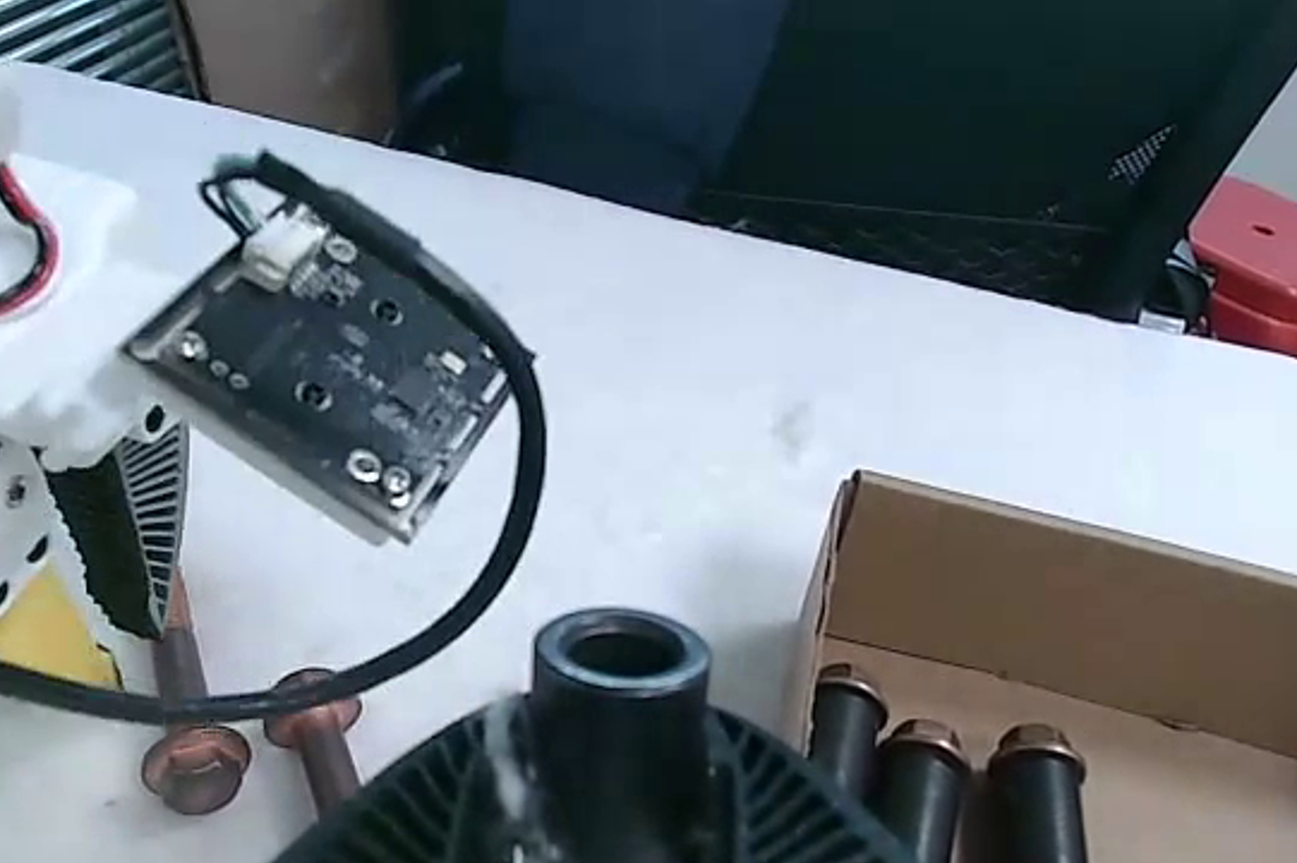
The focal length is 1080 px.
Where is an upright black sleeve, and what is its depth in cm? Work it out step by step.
Position in the image: (619, 698)
Endpoints: (496, 782), (704, 787)
Apparent size = √((704 − 496)² + (787 − 782)²) = 208 px
True size ≈ 2.3 cm
Distance from the camera = focal length × true size ÷ apparent size = 1080 × 2.3 ÷ 208 = 11.9 cm
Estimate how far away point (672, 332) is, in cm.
35.9
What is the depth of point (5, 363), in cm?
15.2
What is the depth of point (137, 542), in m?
0.207
